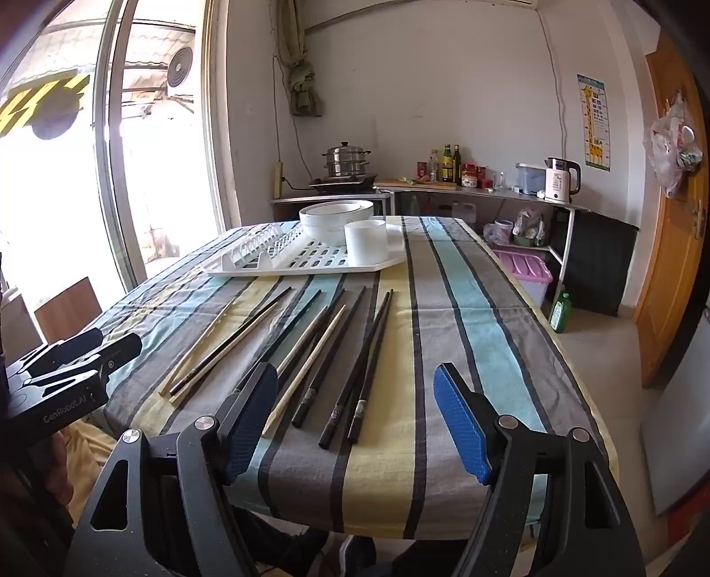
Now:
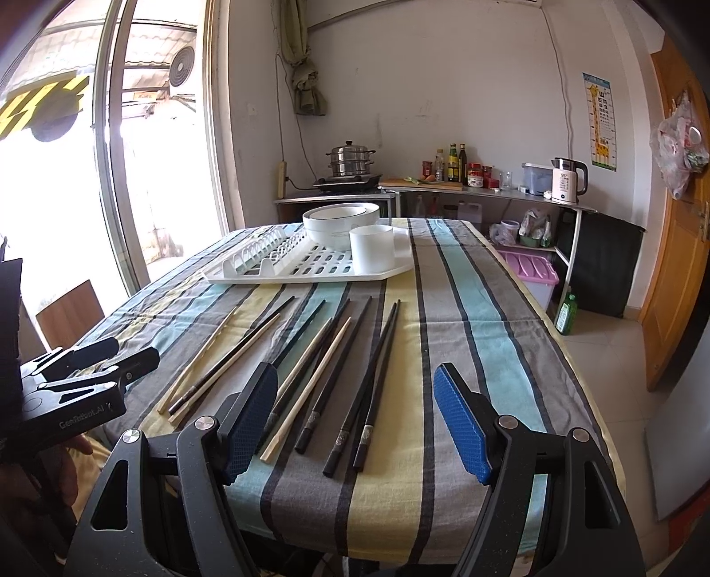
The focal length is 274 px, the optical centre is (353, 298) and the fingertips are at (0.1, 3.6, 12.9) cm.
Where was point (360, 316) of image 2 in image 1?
[354, 305]
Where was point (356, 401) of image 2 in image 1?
[351, 379]
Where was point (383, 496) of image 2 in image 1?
[377, 466]
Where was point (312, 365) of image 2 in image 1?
[308, 348]
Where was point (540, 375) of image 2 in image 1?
[528, 357]
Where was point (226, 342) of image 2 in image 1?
[225, 329]
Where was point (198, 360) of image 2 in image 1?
[198, 346]
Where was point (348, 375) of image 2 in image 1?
[343, 356]
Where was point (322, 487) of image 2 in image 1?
[318, 458]
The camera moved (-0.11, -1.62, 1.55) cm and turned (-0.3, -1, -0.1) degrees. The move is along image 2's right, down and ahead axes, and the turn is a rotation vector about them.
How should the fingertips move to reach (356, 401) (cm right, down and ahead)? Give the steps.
Same point in image 1: (351, 379)
Lens distortion: too large to triangulate
Depth by eye: about 21.4 cm
Right of the camera: about 0.3 cm
Down from the camera: about 8.5 cm
Offset = (right, down, depth) - fingertips = (0.3, 8.5, 21.4) - (0.1, 3.6, 12.9) = (0.2, 4.9, 8.5) cm
Would closing now pinch that exact spot? no
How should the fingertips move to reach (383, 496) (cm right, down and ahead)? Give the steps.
Same point in image 1: (377, 466)
Lens distortion: too large to triangulate
Depth by eye: about 13.9 cm
Right of the camera: about 1.9 cm
Down from the camera: about 12.6 cm
Offset = (right, down, depth) - fingertips = (1.9, 12.6, 13.9) - (0.1, 3.6, 12.9) = (1.8, 9.0, 1.0) cm
Would closing now pinch that exact spot? no
